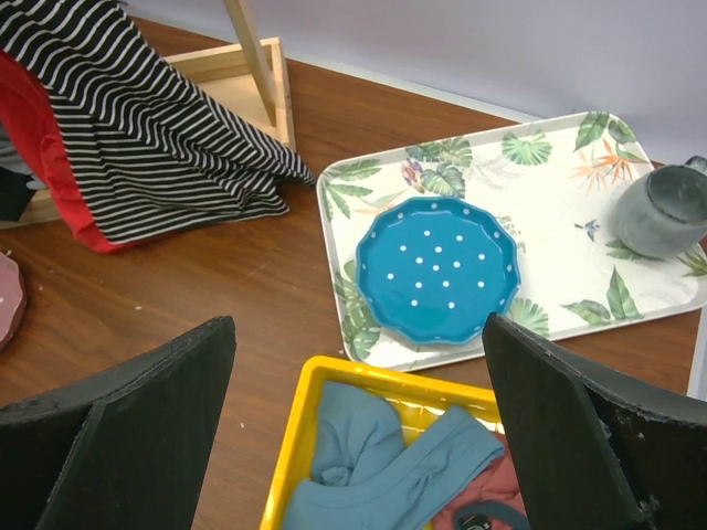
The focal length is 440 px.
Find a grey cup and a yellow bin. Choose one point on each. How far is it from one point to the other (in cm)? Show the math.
Grey cup: pixel (658, 215), depth ≈ 46.8 cm
Yellow bin: pixel (421, 398), depth ≈ 48.0 cm
Difference in the image plane ≈ 32.7 cm
Depth difference = 48.0 - 46.8 = 1.2 cm
Distance = √(difference in the image plane² + depth difference²) = √(32.7² + 1.2²) = 32.7 cm
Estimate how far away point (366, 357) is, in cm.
51.0
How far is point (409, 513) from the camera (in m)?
0.413
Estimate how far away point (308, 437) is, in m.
0.463
